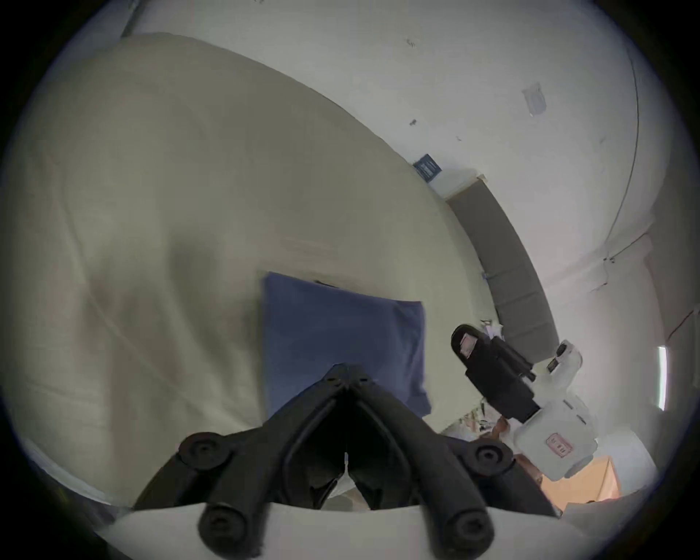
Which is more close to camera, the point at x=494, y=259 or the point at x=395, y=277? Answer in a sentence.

Of the point at x=494, y=259 and the point at x=395, y=277, the shallower in depth is the point at x=395, y=277.

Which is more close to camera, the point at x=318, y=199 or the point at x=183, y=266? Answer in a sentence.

Of the point at x=318, y=199 and the point at x=183, y=266, the shallower in depth is the point at x=183, y=266.

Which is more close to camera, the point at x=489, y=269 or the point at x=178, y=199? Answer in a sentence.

Of the point at x=489, y=269 and the point at x=178, y=199, the shallower in depth is the point at x=178, y=199.

